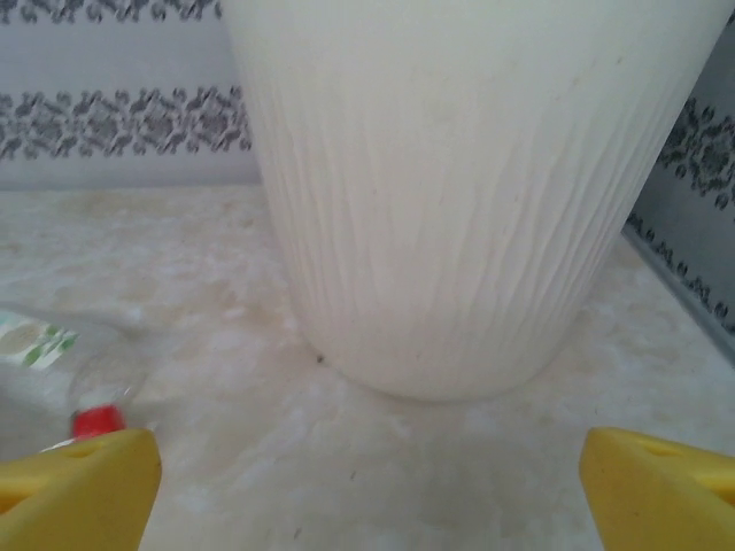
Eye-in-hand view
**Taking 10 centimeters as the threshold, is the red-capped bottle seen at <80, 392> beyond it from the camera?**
Yes.

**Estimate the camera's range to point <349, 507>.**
Approx. 24.1 centimeters.

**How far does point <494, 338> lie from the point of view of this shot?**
Approx. 24.5 centimeters.

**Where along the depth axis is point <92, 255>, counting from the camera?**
Approx. 42.0 centimeters.

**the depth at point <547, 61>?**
Approx. 14.2 centimeters.

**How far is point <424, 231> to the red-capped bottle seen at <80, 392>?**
Approx. 21.5 centimeters.

